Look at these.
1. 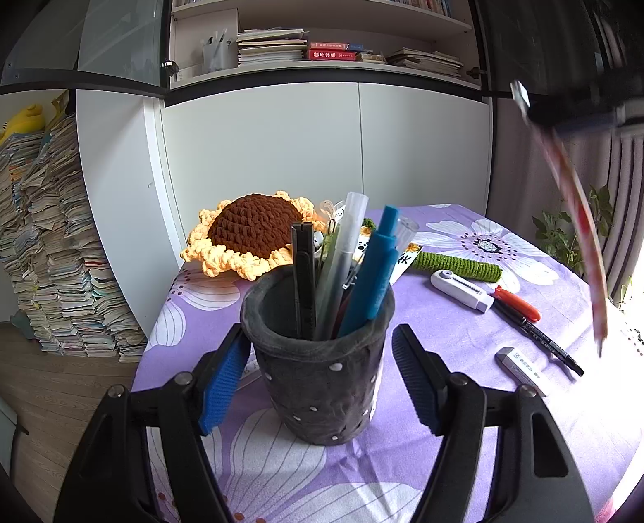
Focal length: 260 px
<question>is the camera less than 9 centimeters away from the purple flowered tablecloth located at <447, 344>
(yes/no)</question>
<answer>no</answer>
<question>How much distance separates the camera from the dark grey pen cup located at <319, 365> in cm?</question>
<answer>About 8.6 centimeters from the camera.</answer>
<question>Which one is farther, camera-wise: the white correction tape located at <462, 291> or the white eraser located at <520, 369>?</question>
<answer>It's the white correction tape.</answer>
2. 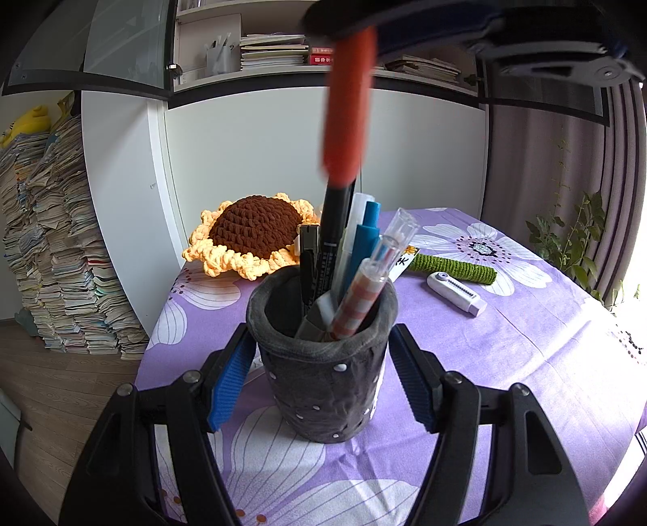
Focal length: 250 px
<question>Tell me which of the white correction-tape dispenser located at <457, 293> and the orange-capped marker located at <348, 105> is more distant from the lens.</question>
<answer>The white correction-tape dispenser, I'd say.</answer>
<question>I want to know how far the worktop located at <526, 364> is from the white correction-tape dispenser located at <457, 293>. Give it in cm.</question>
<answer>It comes to 10.9 centimeters.</answer>
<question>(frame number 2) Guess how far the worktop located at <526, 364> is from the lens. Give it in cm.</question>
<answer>I'd say 15.4 centimeters.</answer>
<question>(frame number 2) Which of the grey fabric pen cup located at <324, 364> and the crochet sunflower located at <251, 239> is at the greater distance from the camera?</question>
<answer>The more distant is the crochet sunflower.</answer>
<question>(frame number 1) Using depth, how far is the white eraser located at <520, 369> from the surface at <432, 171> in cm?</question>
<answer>Estimated: 70.3 centimeters.</answer>
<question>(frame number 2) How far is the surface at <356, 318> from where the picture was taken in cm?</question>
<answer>The camera is 8.8 centimeters from the surface at <356, 318>.</answer>
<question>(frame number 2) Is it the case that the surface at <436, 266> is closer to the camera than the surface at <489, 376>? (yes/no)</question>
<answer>no</answer>
